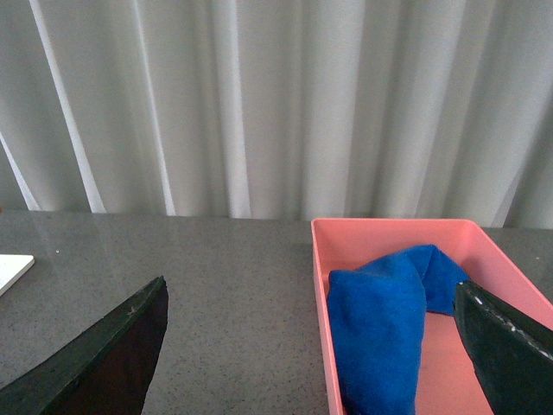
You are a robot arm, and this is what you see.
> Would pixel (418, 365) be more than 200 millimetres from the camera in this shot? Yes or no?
yes
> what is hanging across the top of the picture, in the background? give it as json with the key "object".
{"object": "curtain"}
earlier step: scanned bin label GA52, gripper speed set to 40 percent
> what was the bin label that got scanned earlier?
the bin label scanned earlier was GA52.
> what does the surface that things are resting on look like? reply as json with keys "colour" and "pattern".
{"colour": "grey", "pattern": "speckled"}
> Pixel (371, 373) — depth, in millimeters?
approximately 347 millimetres
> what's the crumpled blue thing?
a piece of cloth
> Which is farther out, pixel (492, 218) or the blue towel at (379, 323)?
pixel (492, 218)
